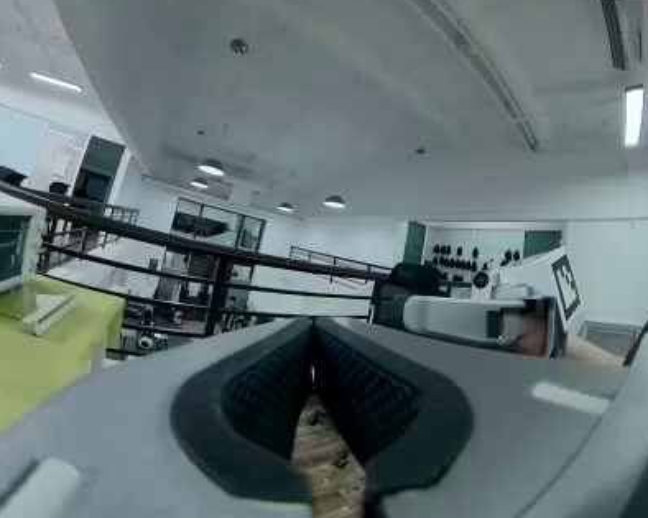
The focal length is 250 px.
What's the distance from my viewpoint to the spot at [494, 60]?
Looks like 71.6 inches.
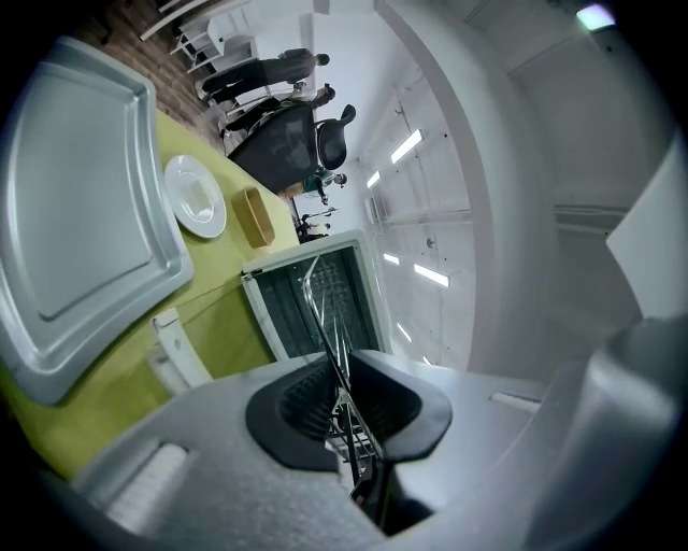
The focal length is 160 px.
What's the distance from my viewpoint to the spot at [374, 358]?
Looks like 3.3 inches.
